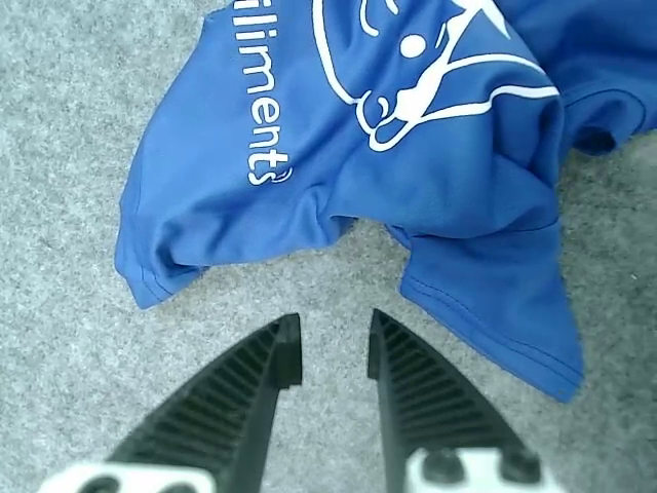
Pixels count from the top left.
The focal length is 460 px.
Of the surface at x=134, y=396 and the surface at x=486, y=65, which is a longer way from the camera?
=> The surface at x=134, y=396.
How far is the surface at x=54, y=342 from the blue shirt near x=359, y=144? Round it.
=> 20 cm.
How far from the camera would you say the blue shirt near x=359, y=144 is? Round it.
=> 21 cm.
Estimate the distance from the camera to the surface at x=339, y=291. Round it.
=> 24 cm.
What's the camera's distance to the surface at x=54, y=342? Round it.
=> 26 cm.
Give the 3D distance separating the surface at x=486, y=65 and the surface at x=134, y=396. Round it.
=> 24 cm.
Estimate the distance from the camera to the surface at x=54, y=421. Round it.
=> 27 cm.
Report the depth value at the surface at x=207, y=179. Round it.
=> 21 cm.
